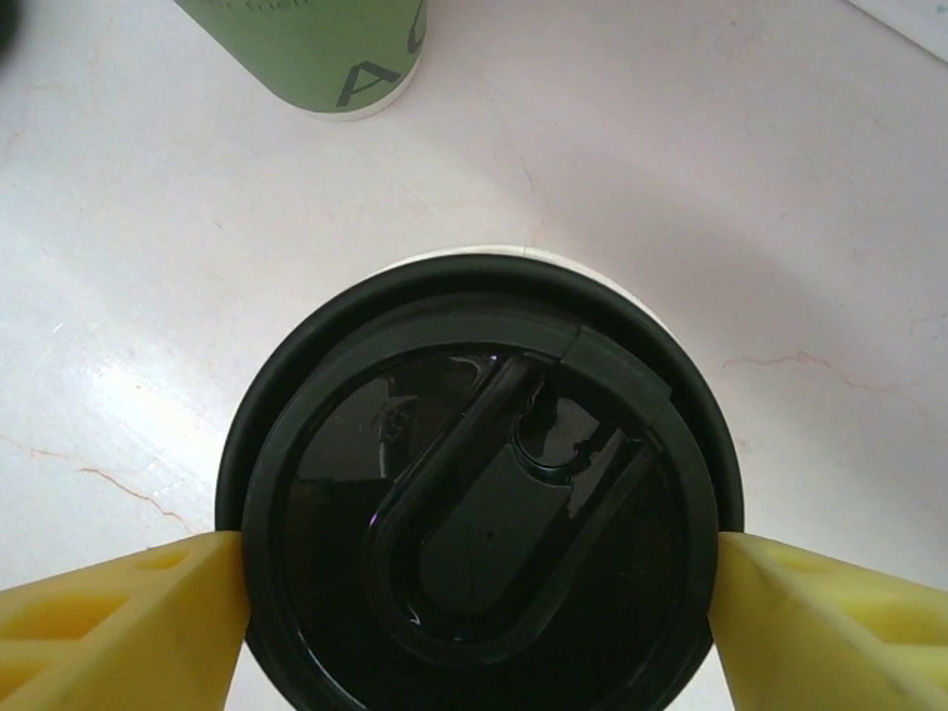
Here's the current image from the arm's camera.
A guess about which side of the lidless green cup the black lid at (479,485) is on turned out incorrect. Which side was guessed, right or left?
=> left
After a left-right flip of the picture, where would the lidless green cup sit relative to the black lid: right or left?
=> right
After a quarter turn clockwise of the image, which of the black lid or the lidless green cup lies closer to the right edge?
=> the lidless green cup
